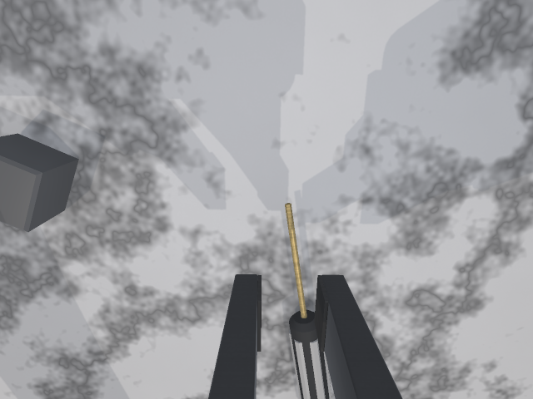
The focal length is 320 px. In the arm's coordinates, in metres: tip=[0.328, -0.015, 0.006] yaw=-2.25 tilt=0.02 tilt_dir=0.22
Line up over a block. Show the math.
Block: at (32, 181)
Where the gripper would land: (283, 237)
Gap right in the picture ≈ -0.106 m
Gap up in the picture ≈ 0.039 m
Picture right, in the arm's axes = (cos(yaw), sin(yaw)) = (cos(-2.25), sin(-2.25)) = (-0.628, -0.778)
Picture up, in the arm's axes = (-sin(yaw), cos(yaw)) = (0.778, -0.628)
Move = gap right × picture right + gap up × picture up = -0.106 × (-0.628, -0.778) + 0.039 × (0.778, -0.628) = (0.097, 0.058) m
Goal = tip + move = (0.328, -0.015) + (0.097, 0.058) = (0.425, 0.043) m
Length of the move = √(0.097² + 0.058²) = 0.113 m
Lined up before the move (within 0.02 m)? 0.113 ≥ 0.02, so no
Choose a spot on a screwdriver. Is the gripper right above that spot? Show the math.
Screwdriver: at (306, 337)
Where the gripper would land: (283, 237)
Gap right in the picture ≈ 0.013 m
Gap up in the picture ≈ -0.050 m
Picture right, in the arm's axes = (cos(yaw), sin(yaw)) = (cos(-2.25), sin(-2.25)) = (-0.628, -0.778)
Picture up, in the arm's axes = (-sin(yaw), cos(yaw)) = (0.778, -0.628)
Move = gap right × picture right + gap up × picture up = 0.013 × (-0.628, -0.778) + (-0.050) × (0.778, -0.628) = (-0.047, 0.021) m
Goal = tip + move = (0.328, -0.015) + (-0.047, 0.021) = (0.281, 0.006) m
Length of the move = √((-0.047)² + 0.021²) = 0.051 m
Lined up (within 0.02 m)? 0.051 ≥ 0.02, so no
